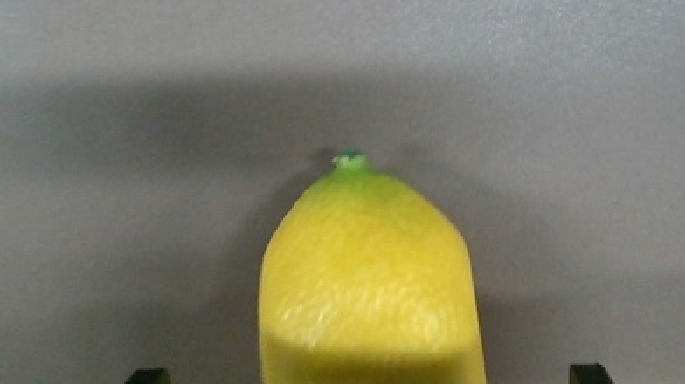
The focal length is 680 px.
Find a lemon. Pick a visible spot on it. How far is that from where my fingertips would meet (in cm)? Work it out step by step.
Where the fingertips would meet: pixel (372, 376), depth ≈ 16.4 cm
Lemon: pixel (367, 315), depth ≈ 15.3 cm
Forward = object depth − fingertip depth = 15.3 − 16.4 = -1.1 cm
Right of the fingertips ≈ 0.0 cm
Down from the fingertips ≈ -1.8 cm
Distance = √(forward² + right² + down²) = √((-1.1)² + 0.0² + (-1.8)²) = 2.1 cm
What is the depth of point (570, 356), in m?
0.212
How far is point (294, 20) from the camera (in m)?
0.197
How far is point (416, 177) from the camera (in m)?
0.204
